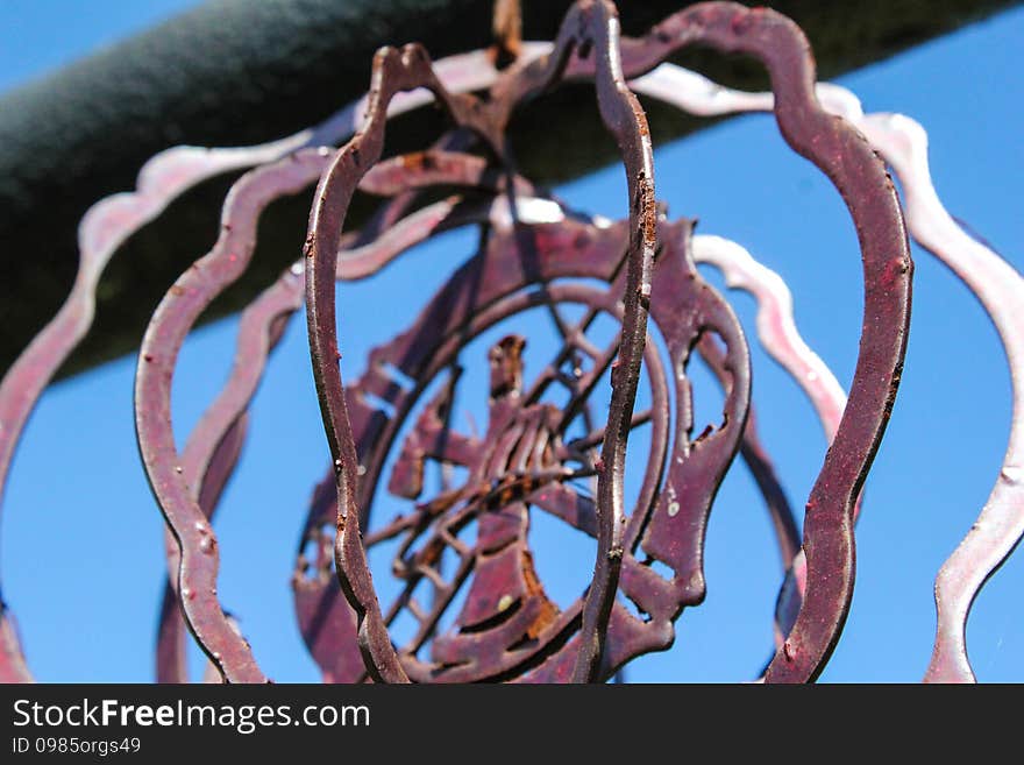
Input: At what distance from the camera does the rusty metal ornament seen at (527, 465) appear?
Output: Approx. 64.4 cm
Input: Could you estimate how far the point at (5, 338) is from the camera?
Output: Approx. 81.7 cm
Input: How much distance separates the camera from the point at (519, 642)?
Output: Approx. 61.8 cm
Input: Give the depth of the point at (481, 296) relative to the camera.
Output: Approx. 68.8 cm
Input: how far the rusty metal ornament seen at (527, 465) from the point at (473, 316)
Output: Approx. 5.7 cm
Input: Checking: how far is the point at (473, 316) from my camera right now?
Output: Approx. 68.9 cm
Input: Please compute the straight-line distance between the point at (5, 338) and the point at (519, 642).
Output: Approx. 25.1 cm
